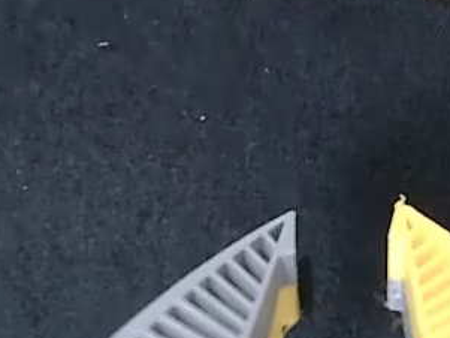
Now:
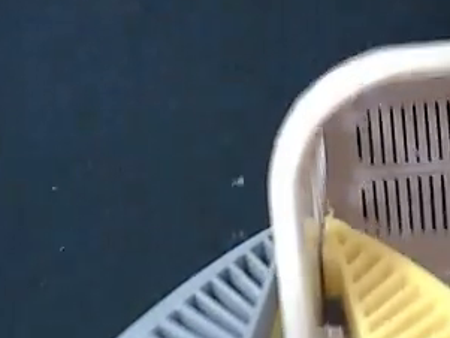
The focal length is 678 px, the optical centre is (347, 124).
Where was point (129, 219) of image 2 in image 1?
out of view
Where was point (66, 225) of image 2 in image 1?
out of view
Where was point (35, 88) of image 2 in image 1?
out of view
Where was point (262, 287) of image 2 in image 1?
on the gripper
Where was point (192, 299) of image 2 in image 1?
on the gripper
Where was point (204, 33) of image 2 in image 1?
out of view
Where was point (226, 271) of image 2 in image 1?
on the gripper
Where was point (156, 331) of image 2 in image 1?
on the gripper
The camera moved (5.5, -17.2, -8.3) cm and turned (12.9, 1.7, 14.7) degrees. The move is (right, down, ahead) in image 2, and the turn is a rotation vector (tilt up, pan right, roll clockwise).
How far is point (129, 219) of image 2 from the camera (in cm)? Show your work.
In image 1: out of view, so can't triangulate
Depth ≈ 24.1 cm
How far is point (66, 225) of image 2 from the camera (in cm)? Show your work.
In image 1: out of view, so can't triangulate
Depth ≈ 24.0 cm
